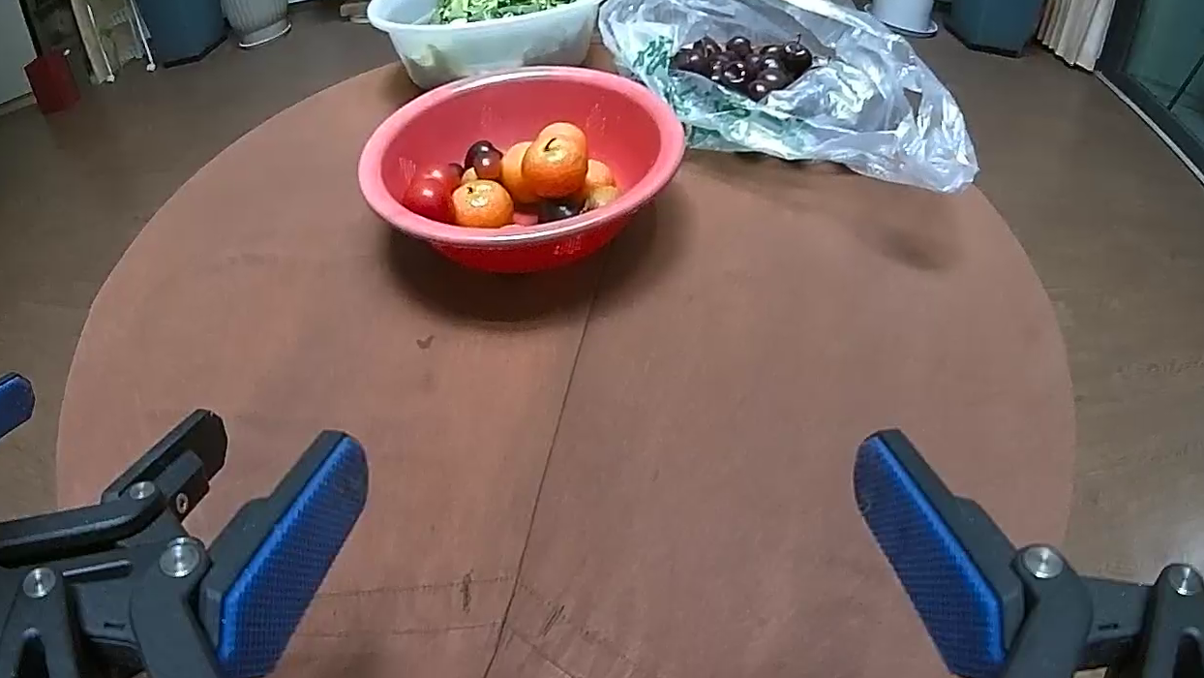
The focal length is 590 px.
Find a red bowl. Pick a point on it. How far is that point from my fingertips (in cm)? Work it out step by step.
Where the fingertips would meet: at (614, 429), depth ≈ 12.9 cm
Red bowl: at (631, 129), depth ≈ 38.2 cm
Ahead = object depth - fingertip depth = 38.2 - 12.9 = 25.3 cm
Right of the fingertips ≈ 1.4 cm
Down from the fingertips ≈ -12.6 cm
Straight-line distance = √(ahead² + right² + down²) = √(25.3² + 1.4² + (-12.6)²) = 28.3 cm
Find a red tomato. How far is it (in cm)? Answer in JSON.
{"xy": [426, 195], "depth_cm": 34.0}
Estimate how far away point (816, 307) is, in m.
0.315
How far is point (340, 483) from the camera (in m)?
0.097
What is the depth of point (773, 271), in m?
0.337
